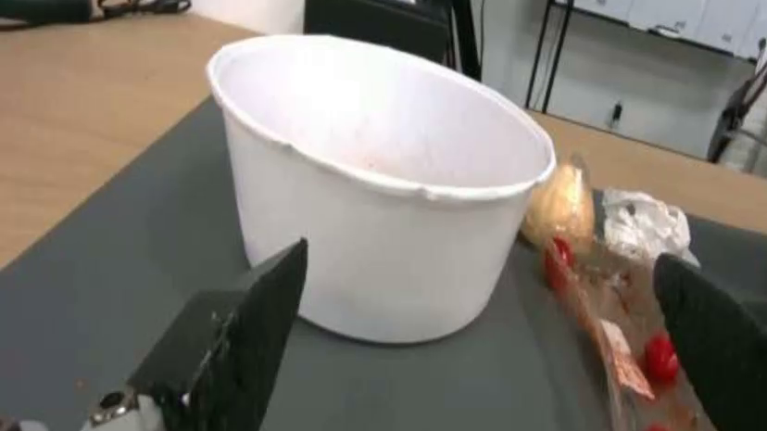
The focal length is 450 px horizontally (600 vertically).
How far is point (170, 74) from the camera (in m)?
0.511
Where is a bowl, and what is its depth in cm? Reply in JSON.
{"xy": [389, 211], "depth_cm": 22.2}
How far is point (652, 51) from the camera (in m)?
2.955
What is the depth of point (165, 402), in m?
0.074
